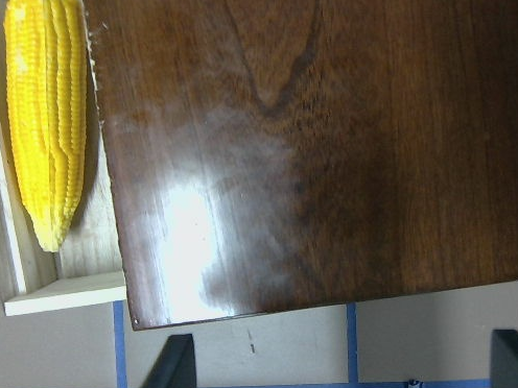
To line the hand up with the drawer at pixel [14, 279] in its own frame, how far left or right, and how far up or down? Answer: The gripper should go 8.6 in left and 1.6 in down.
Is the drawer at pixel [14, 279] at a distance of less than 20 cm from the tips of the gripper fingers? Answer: nope
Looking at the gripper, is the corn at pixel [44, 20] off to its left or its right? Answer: Left, that's it.
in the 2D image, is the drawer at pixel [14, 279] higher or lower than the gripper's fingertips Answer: The drawer at pixel [14, 279] is higher in the 2D image.
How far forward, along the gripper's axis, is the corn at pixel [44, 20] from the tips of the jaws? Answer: Approximately 7.3 in.
